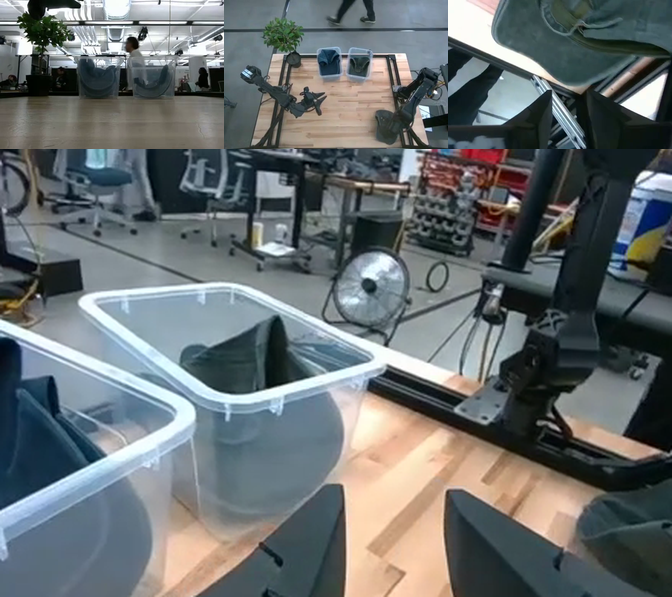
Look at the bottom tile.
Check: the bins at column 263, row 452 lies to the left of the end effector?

Yes

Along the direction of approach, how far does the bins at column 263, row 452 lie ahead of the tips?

Approximately 28.1 centimetres

